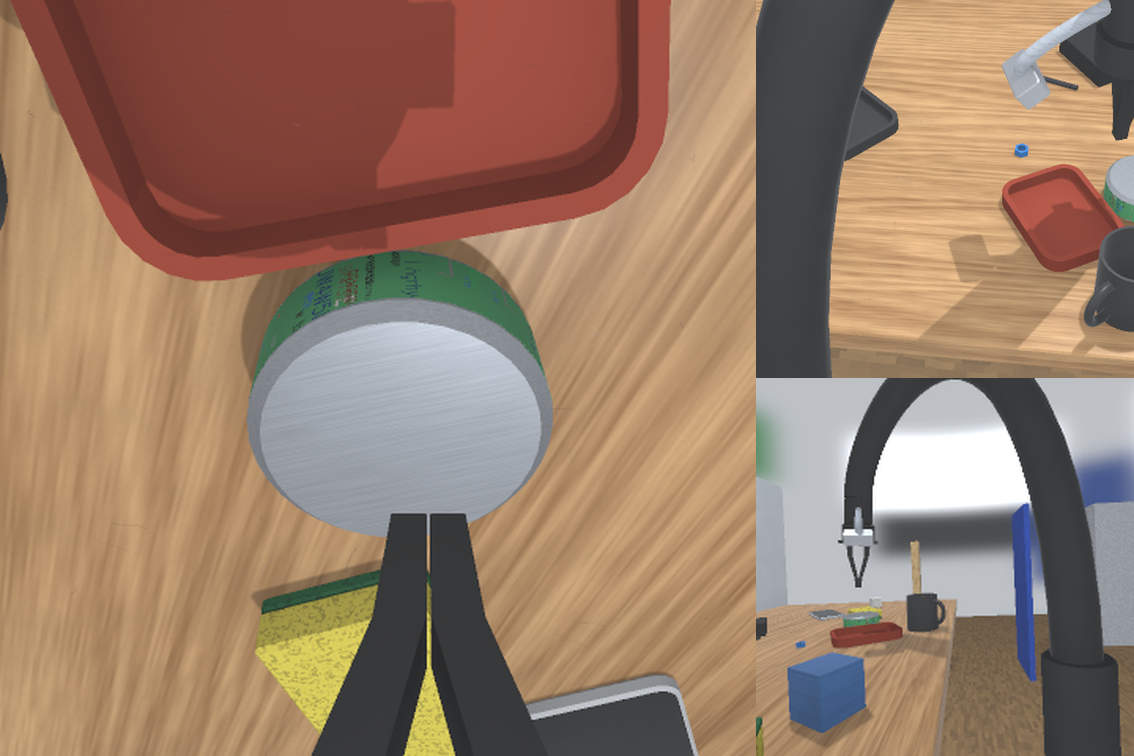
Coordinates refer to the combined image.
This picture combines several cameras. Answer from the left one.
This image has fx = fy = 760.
> Estimate depth: the can at pixel (399, 393). I need it in mm. Tell me briefly.
About 199 mm.
> Please tell me whether the spot at (206, 0) or the spot at (203, 291) is farther from the camera. Tell me briefly.
the spot at (203, 291)
> Next: the tray at pixel (348, 118) or the spot at (179, 451), which is closer to the camera? Tell me briefly.
It looks like the tray at pixel (348, 118) is nearer.
> Quick one: depth of the spot at (447, 90) (mm)? Tell me briefly.
Close to 185 mm.
> What is the Euclidean distance between the spot at (447, 90) and the can at pixel (399, 393) (mm)? Tell me briefly.
Close to 76 mm.
> How far away does the spot at (151, 123) sit from the point where this was shot (mm)? Tell me briefly.
Roughly 191 mm from the viewpoint.
